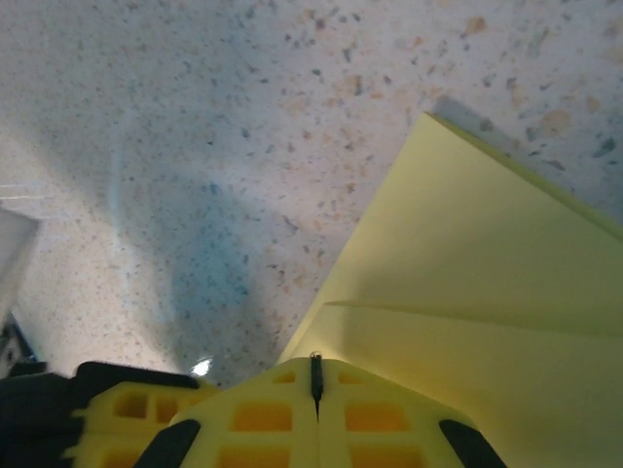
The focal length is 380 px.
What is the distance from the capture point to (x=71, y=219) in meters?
0.25

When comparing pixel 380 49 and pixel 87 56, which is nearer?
pixel 380 49

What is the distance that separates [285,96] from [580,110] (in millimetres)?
72

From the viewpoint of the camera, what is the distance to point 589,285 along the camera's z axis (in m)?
0.06

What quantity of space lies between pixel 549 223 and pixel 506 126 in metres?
0.02

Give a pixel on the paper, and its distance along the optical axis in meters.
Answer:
[467, 292], 0.080 meters

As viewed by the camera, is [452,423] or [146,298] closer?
[452,423]

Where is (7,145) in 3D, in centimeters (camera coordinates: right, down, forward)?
(-27.7, -8.3, 34.2)

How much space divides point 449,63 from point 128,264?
7.19 inches

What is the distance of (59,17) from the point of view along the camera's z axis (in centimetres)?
21.5

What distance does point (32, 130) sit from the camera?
0.930 feet

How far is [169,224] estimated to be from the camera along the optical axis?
16.4 cm

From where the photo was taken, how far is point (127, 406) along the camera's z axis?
11.9 centimetres

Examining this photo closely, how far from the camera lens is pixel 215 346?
154 millimetres

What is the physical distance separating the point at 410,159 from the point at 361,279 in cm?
3.3

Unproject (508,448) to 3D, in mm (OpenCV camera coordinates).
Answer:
(39, 42, 75)

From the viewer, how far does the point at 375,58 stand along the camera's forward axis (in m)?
0.09

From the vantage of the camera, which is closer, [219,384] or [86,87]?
[219,384]
